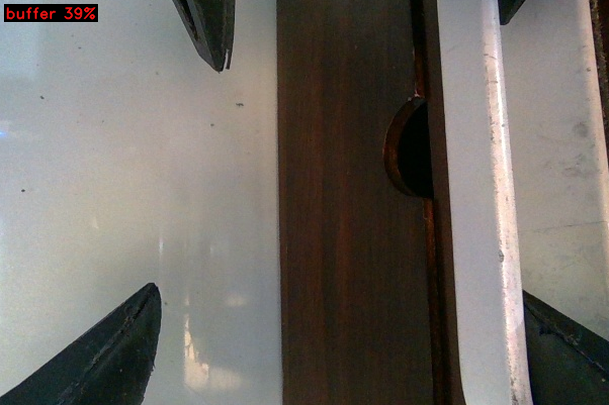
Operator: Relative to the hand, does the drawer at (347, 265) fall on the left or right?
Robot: Easy: right.
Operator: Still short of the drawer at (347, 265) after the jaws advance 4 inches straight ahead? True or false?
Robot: False
